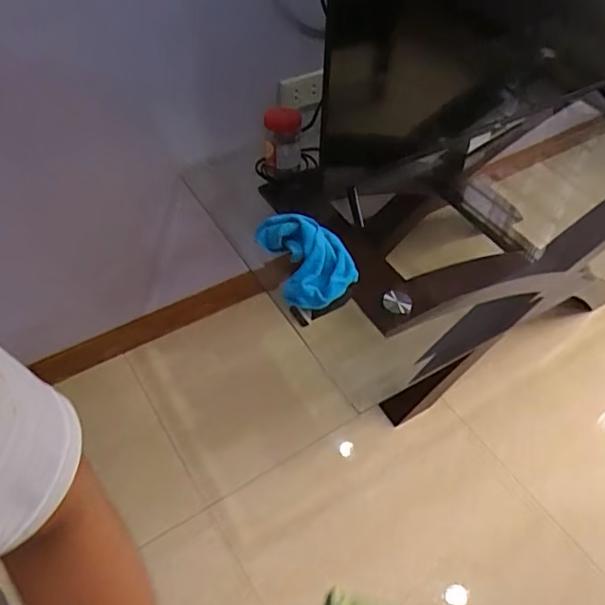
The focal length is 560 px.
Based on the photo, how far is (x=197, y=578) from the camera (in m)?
1.056

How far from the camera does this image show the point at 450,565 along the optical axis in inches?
43.19

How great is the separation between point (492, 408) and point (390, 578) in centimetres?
47.4

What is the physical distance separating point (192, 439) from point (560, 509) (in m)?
0.803

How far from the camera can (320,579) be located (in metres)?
1.082

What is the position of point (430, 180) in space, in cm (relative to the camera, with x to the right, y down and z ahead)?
(28.4, -27.0, 123.9)

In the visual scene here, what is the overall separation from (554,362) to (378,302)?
0.709 metres

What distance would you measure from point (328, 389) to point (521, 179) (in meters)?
1.264

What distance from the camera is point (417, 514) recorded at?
117.4 centimetres

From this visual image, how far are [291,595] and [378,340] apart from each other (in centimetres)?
58.2

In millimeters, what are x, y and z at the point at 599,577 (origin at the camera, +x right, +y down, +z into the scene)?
(574, 530, 1081)

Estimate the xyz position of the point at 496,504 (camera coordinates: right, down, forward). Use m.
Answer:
(0.414, 0.430, 1.194)

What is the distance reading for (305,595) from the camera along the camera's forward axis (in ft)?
3.495

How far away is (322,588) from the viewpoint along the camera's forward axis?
107.1cm

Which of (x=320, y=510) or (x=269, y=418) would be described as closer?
(x=320, y=510)

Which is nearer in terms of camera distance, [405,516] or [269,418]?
[405,516]

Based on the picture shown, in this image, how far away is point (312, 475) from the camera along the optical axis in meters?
1.231

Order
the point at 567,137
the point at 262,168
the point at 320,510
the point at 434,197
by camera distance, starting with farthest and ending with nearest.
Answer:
the point at 567,137 → the point at 434,197 → the point at 320,510 → the point at 262,168

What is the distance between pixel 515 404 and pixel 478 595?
1.505 feet

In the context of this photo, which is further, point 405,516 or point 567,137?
point 567,137

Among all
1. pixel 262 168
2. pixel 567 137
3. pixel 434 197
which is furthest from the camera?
pixel 567 137

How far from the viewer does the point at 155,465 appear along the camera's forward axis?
1.209 m

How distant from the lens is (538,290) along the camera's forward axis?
3.595ft
